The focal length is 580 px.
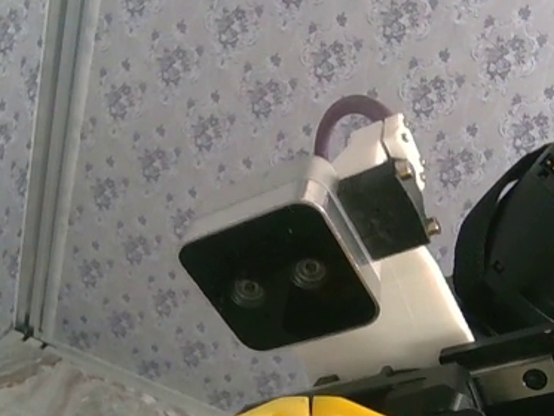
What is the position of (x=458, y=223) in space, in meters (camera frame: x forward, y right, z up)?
(0.673, 0.212, -0.018)

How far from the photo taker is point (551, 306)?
0.664 feet

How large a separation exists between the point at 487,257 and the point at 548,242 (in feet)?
0.074

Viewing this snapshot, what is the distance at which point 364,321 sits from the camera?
5.93 inches

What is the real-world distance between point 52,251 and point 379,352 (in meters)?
0.734

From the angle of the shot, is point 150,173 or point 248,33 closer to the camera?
point 248,33

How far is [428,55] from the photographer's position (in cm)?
61.4

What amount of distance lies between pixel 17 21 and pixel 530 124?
1.832 feet

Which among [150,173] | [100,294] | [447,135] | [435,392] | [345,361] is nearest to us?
[435,392]

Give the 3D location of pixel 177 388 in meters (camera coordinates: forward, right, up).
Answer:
(0.882, -0.149, -0.272)

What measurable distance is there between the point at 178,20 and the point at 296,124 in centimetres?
17.8

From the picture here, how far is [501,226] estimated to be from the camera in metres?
0.216

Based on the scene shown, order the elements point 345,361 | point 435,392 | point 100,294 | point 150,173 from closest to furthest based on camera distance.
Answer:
1. point 435,392
2. point 345,361
3. point 150,173
4. point 100,294

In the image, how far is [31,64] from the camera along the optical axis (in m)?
0.680

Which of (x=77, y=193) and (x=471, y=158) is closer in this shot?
(x=471, y=158)

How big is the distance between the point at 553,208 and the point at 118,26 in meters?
0.605

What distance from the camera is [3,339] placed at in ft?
2.703

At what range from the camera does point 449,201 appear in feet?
2.187

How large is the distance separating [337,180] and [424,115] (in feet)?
1.715

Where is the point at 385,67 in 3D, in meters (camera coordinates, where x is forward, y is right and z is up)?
(0.631, 0.118, 0.153)

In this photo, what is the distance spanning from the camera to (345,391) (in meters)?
0.163

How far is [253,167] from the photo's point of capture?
0.716 meters

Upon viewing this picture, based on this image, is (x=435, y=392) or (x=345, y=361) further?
(x=345, y=361)
